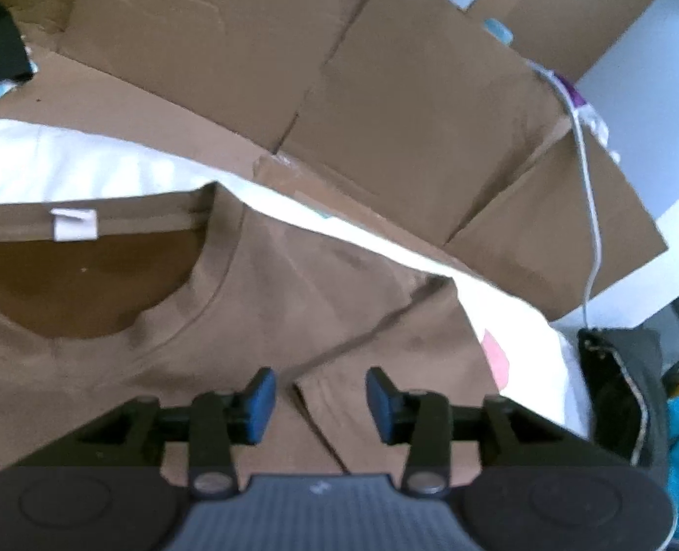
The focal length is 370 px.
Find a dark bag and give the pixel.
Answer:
(628, 386)

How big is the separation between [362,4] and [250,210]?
206 millimetres

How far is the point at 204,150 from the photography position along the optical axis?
0.294m

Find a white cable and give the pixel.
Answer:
(584, 164)

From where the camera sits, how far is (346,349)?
0.704 feet

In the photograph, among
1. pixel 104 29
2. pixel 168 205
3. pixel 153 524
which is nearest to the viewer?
pixel 153 524

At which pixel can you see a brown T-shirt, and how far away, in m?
(324, 297), 0.227 m

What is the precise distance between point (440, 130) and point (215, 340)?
27.2 cm

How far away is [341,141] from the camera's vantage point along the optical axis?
33.2cm

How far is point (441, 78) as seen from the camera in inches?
10.90

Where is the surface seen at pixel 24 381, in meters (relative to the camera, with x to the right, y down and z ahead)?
(-0.132, 0.044, 0.102)

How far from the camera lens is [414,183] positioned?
1.159ft

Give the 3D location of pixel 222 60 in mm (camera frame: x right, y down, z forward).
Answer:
(-107, -205, 282)

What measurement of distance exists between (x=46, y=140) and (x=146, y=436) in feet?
0.762

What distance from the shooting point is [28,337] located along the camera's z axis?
11.2cm

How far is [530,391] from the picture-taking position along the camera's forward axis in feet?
1.040

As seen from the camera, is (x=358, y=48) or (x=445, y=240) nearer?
(x=358, y=48)

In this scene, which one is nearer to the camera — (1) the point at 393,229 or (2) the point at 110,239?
(2) the point at 110,239

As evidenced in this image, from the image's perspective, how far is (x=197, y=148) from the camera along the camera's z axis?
29.2cm

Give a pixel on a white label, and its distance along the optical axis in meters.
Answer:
[75,224], 0.156 meters

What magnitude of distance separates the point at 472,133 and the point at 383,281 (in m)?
0.173
